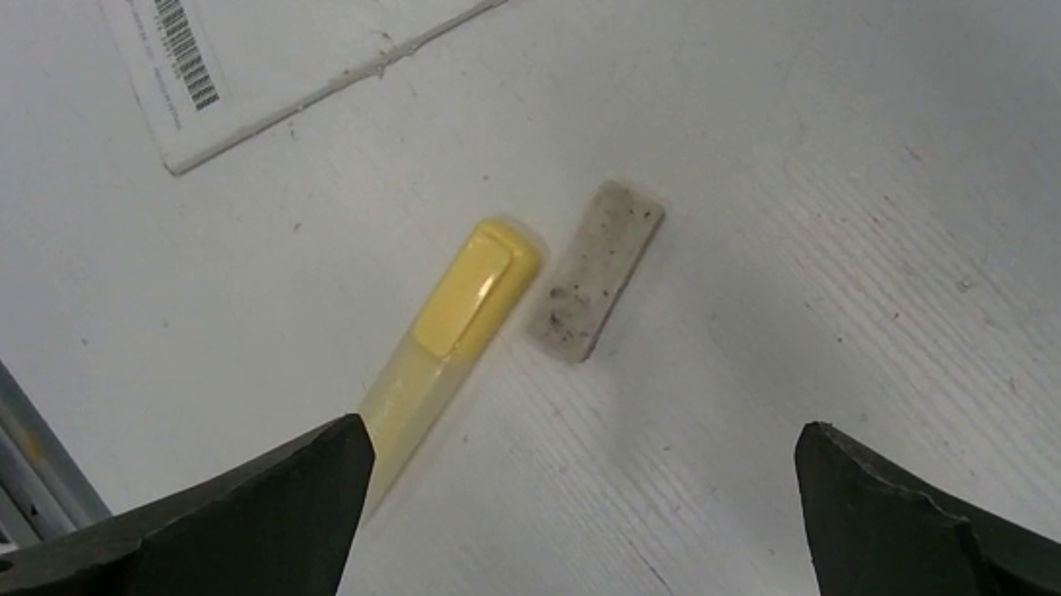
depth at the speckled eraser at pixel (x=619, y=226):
22.9 cm
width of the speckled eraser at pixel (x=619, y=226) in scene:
2.2 cm
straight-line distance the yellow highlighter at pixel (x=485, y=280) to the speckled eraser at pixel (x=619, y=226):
4.4 cm
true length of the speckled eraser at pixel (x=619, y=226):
5.5 cm
